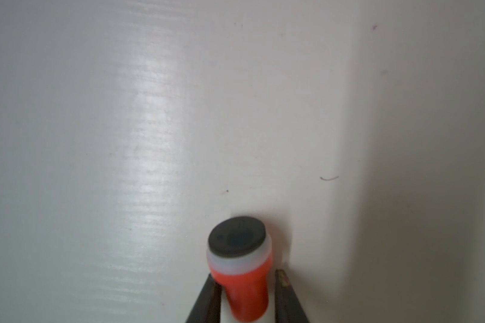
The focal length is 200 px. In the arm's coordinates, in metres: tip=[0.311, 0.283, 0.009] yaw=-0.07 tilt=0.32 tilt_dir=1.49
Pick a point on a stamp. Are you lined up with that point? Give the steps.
Stamp: at (243, 293)
Where the gripper would land: (249, 284)
Offset right in the picture ≈ -0.002 m
Offset up in the picture ≈ 0.007 m (measured in the arm's xy plane; from this camera angle, the point appears below the landing spot)
Picture right, in the arm's axes = (cos(yaw), sin(yaw)) = (cos(-0.07), sin(-0.07)) = (0.998, -0.070)
Picture up, in the arm's axes = (-sin(yaw), cos(yaw)) = (0.070, 0.998)
Move = offset right * picture right + offset up * picture up = -0.002 * (0.998, -0.070) + 0.007 * (0.070, 0.998) = (-0.002, 0.007) m
Goal = tip + move = (0.311, 0.283) + (-0.002, 0.007) = (0.309, 0.290) m
Distance to move = sqrt((-0.002)^2 + 0.007^2) = 0.007 m
Lined up (within 0.02 m)? 0.007 < 0.02, so yes
